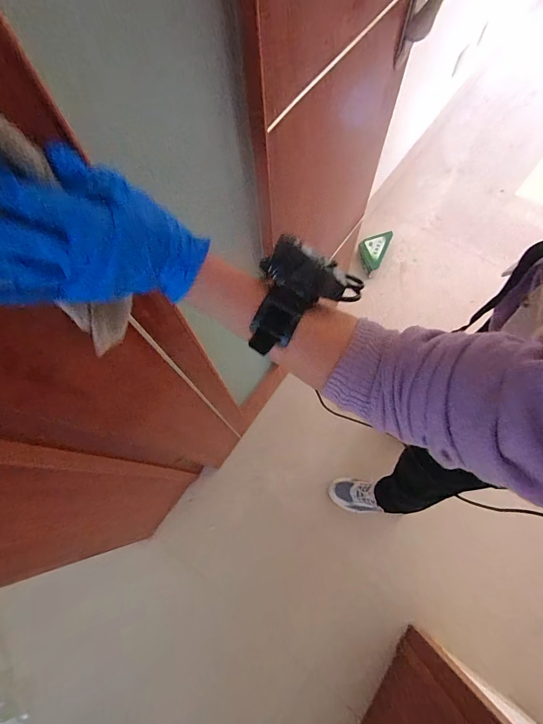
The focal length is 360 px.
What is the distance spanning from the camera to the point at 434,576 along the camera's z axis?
126.9 cm

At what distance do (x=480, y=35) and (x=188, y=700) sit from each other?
297.9 cm

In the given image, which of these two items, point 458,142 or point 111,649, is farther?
point 458,142

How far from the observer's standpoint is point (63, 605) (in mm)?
1343

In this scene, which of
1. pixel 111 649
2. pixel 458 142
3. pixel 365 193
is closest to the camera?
pixel 365 193

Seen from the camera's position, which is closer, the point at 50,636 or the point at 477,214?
the point at 50,636

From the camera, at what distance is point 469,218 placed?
177.7 cm

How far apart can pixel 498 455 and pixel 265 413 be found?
123.8 cm

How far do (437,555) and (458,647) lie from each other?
0.860ft

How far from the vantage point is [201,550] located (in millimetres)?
1305

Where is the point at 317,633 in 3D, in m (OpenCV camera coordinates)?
(0.160, 0.934, 1.245)

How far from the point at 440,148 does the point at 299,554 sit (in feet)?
6.771

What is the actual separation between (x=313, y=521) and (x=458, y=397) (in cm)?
132.7

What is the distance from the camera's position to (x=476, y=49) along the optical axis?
5.459ft

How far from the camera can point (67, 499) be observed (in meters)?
0.592

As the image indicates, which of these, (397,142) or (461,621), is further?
(397,142)

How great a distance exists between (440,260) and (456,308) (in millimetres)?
232

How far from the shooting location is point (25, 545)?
1.877 ft

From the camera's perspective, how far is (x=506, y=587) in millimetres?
1193

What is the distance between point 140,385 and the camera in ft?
1.655

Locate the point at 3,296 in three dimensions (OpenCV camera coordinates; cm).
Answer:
(-17.5, -4.3, 23.7)

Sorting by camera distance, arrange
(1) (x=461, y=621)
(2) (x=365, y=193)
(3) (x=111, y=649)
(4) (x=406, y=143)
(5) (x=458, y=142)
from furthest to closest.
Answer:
(5) (x=458, y=142) → (4) (x=406, y=143) → (3) (x=111, y=649) → (1) (x=461, y=621) → (2) (x=365, y=193)

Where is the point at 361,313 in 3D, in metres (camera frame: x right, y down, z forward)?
(0.394, -0.213, 1.537)
